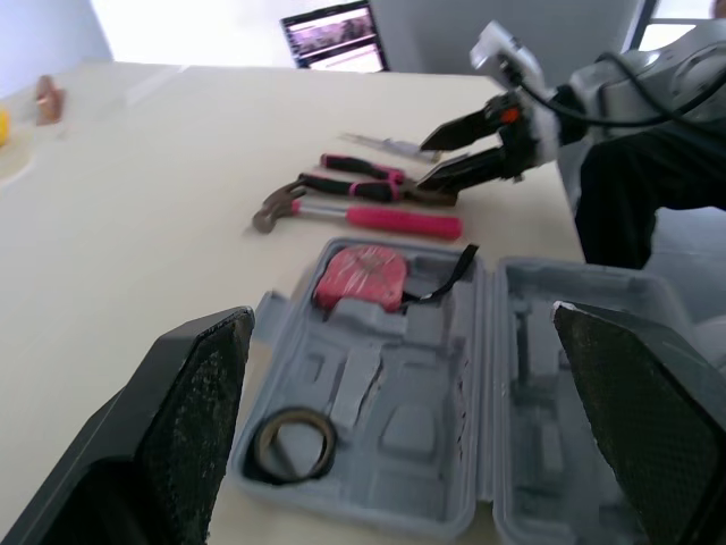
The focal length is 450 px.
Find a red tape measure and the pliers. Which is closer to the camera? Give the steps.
Red tape measure: at (361, 278), depth ≈ 31.1 cm
Pliers: at (361, 170), depth ≈ 45.0 cm
Comparison: 31.1 < 45.0
Answer: red tape measure
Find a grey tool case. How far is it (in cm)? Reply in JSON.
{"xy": [545, 397], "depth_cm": 24.2}
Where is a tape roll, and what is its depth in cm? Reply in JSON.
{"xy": [293, 444], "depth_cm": 22.0}
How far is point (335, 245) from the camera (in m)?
0.342
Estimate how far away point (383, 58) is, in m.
1.053
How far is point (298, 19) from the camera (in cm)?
92.0
